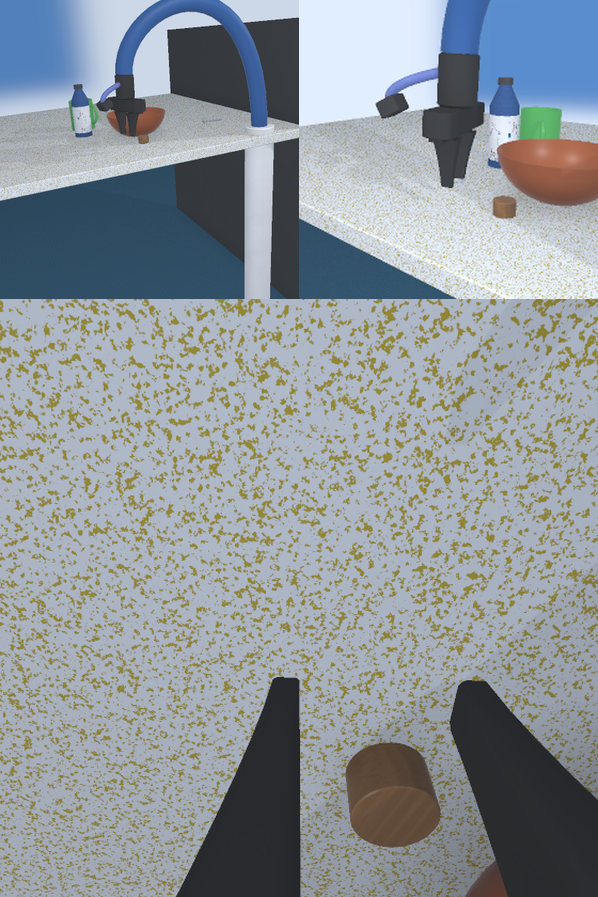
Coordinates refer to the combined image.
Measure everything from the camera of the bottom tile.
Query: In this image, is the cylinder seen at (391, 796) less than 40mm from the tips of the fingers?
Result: No.
